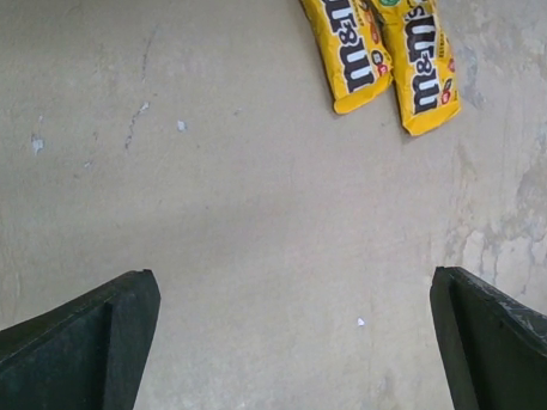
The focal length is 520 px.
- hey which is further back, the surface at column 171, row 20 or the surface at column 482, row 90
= surface at column 482, row 90
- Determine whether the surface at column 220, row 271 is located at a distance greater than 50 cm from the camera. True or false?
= False.
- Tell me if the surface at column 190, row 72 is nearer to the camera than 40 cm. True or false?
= True.
